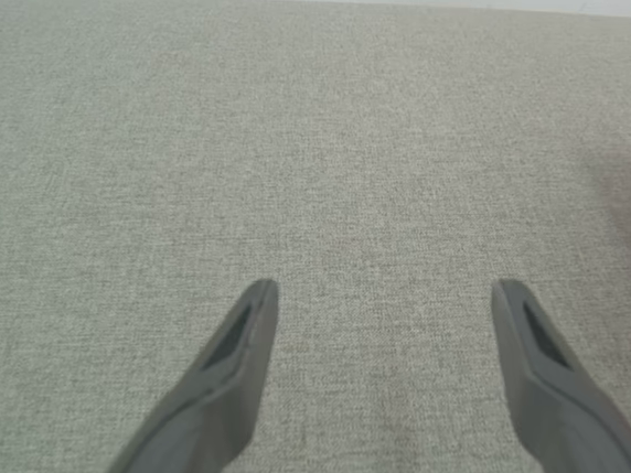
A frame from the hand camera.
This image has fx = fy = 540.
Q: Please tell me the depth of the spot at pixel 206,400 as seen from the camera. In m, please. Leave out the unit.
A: 0.078
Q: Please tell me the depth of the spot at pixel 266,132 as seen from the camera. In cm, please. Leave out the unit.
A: 25.0
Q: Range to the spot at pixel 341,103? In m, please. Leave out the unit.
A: 0.266
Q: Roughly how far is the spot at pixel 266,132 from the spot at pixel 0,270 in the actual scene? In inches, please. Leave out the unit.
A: 4.6
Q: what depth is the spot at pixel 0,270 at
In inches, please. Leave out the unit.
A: 8.0
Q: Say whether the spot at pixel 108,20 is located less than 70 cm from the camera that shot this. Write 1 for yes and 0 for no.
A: 1
